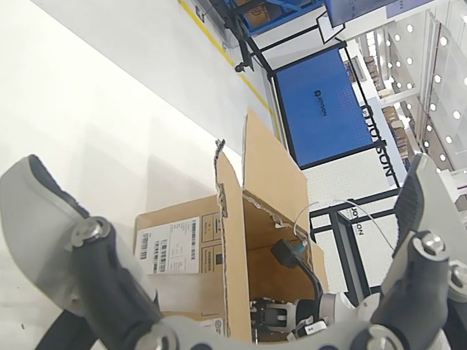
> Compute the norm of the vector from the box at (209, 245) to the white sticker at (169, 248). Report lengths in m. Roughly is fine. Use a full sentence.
Taking depth into account, the box at (209, 245) and the white sticker at (169, 248) are 0.06 metres apart.
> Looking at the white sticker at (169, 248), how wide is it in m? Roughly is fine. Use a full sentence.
A grasp on the white sticker at (169, 248) requires a jaw opening of about 0.06 metres.
